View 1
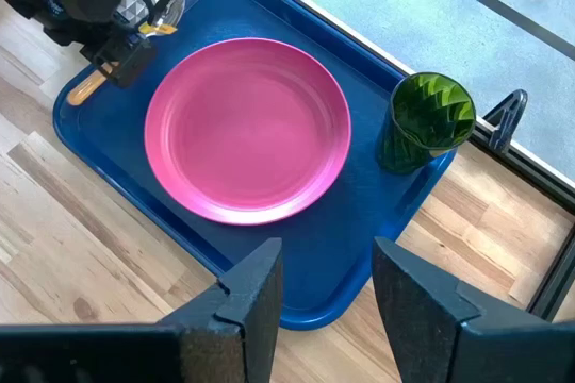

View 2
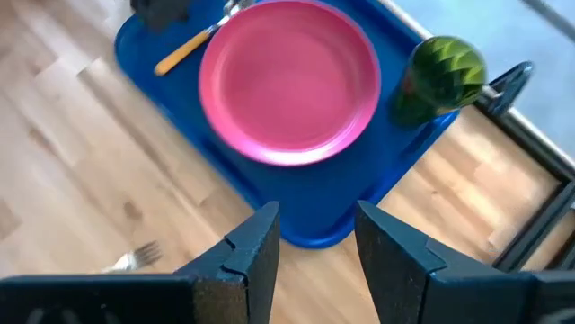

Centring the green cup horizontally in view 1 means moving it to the left.
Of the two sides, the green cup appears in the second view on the right.
